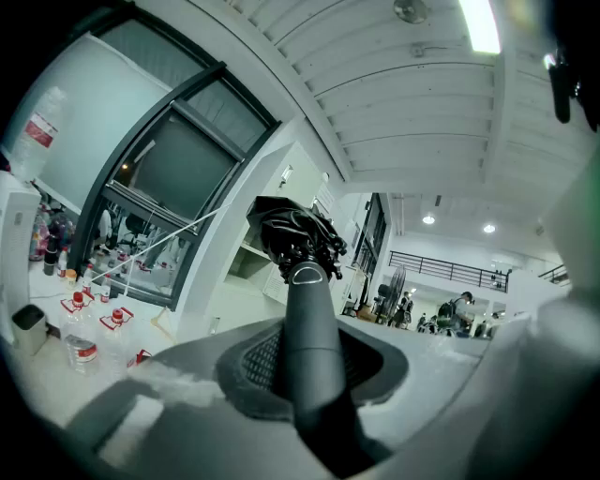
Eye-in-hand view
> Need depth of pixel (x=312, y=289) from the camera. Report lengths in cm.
10.0 cm
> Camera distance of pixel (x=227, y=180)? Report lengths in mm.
1108 mm
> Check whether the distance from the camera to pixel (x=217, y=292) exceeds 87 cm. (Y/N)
N
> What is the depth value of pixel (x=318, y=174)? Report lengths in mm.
943 mm
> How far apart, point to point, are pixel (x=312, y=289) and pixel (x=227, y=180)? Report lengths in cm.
134.1 cm
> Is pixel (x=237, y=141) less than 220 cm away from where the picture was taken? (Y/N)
Y
